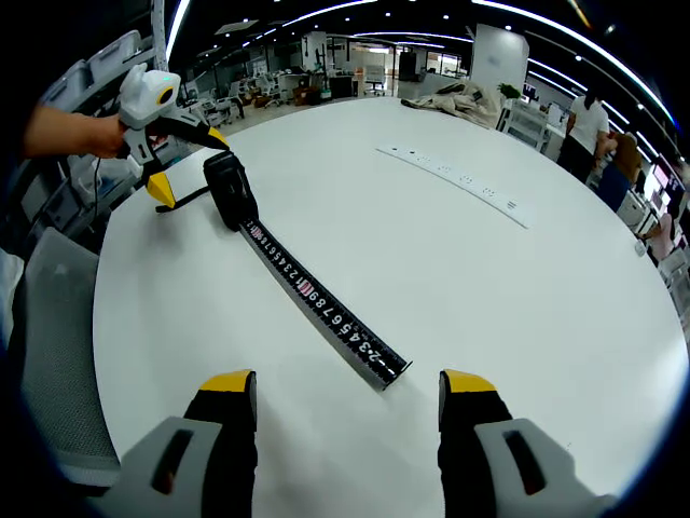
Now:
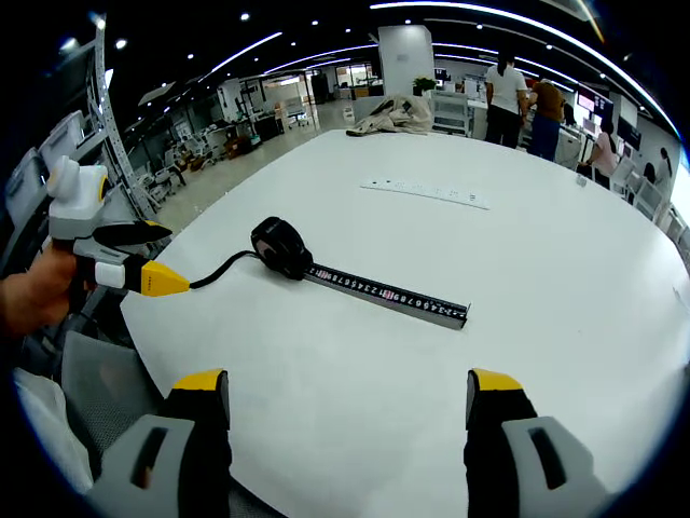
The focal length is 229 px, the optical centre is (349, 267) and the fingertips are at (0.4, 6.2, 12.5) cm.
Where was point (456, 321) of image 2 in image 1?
[377, 376]
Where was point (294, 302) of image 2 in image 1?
[216, 251]
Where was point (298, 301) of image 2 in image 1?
[219, 251]
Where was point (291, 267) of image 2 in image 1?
[226, 211]
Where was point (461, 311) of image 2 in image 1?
[395, 365]
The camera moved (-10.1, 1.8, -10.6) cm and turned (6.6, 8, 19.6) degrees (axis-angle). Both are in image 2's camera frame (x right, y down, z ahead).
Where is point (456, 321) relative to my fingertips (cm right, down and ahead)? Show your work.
Match in image 1: (377, 376)
Lens distortion: small
Corrected for the turn = (377, 376) rotated by (-6.6, -8, -19.6) degrees = (387, 396)
Disparity in y = 396 - 321 = 75 px
Pixels from centre = 396 - 267 = 129 px
Depth = (focal length × move down - pixels from centre × move ahead) / disparity = (229 × 1.8 - 129 × (-10.6)) / 75 = (412.2 - (-1367.4)) / 75 = 1779.6 / 75 = 23.7 cm
Right of the camera ≈ 12.3 cm
Down from the camera ≈ 6.2 cm
Offset = (right, down, depth) - fingertips = (12.3, 6.2, 23.7) - (0.4, 6.2, 12.5) = (11.9, 0.0, 11.2) cm
Between the fingers? no
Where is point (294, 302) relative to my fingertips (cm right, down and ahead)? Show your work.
Match in image 1: (216, 251)
Lens distortion: too large to triangulate
Depth by eye ≈ 31.3 cm
Right of the camera ≈ -7.6 cm
Down from the camera ≈ 5.0 cm
Offset = (right, down, depth) - fingertips = (-7.6, 5.0, 31.3) - (0.4, 6.2, 12.5) = (-8.0, -1.2, 18.8) cm
Between the fingers? no
